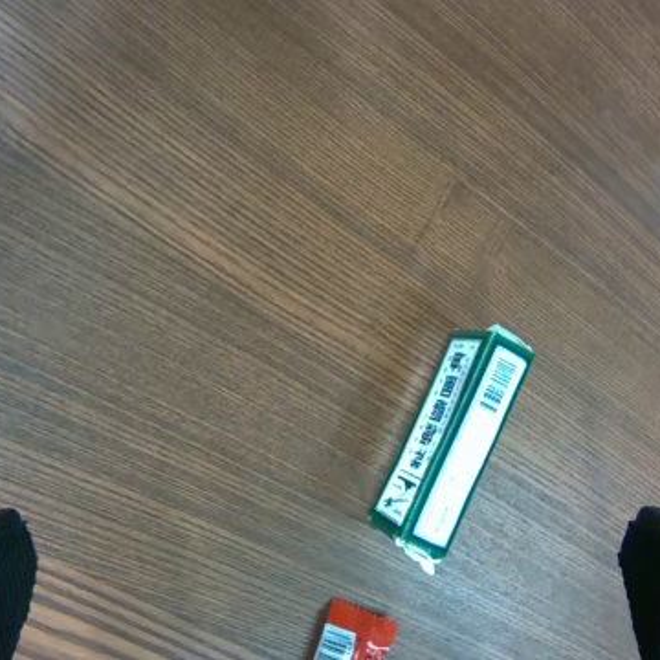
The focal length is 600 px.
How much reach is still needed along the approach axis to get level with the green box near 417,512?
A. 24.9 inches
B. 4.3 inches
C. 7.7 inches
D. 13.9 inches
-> B
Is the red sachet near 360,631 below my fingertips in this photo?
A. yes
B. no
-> A
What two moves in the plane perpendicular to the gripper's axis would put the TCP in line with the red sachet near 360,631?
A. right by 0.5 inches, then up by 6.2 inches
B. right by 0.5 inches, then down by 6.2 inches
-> B
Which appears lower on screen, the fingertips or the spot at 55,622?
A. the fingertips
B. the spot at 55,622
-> B
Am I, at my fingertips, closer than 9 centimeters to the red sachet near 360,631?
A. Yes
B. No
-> B
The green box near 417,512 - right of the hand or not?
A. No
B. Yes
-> B
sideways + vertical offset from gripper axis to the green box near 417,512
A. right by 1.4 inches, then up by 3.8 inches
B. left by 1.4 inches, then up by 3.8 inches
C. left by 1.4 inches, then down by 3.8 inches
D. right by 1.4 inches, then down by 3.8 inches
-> D
